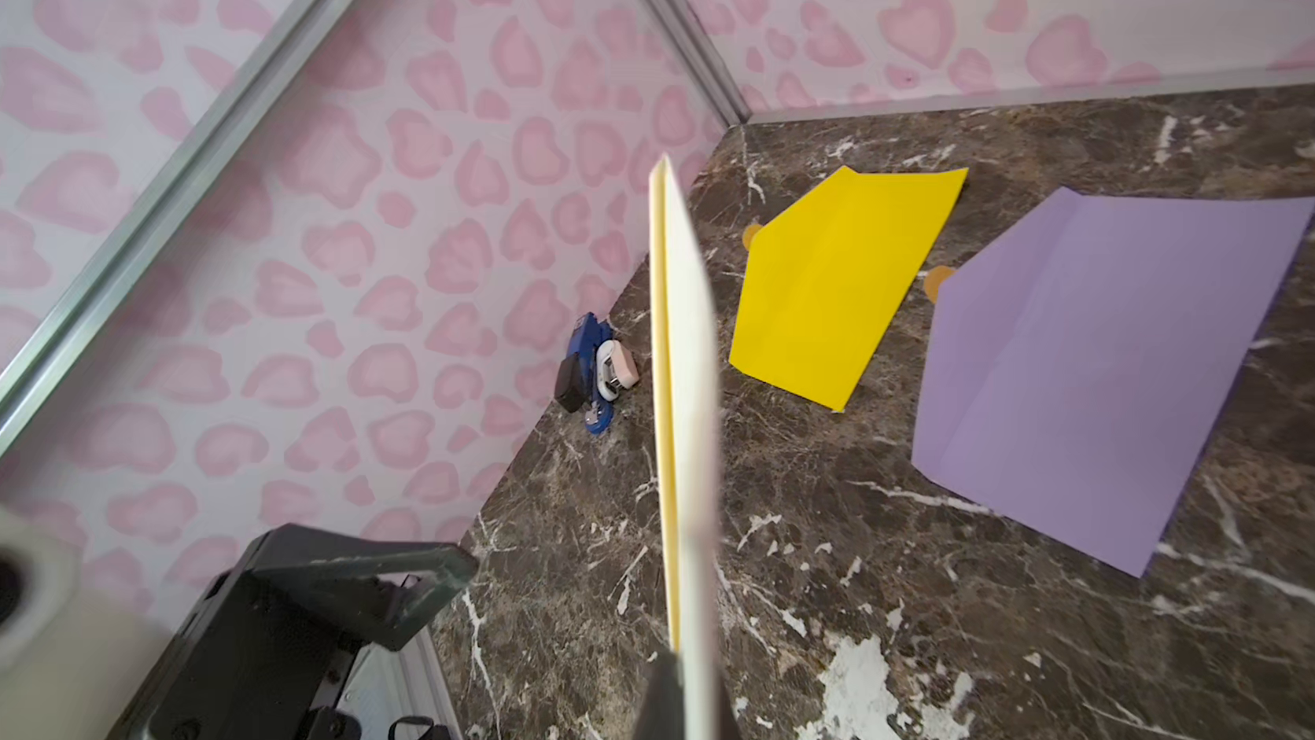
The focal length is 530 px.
The purple envelope — real length?
1. 99 centimetres
2. 46 centimetres
3. 22 centimetres
4. 10 centimetres
Answer:
3
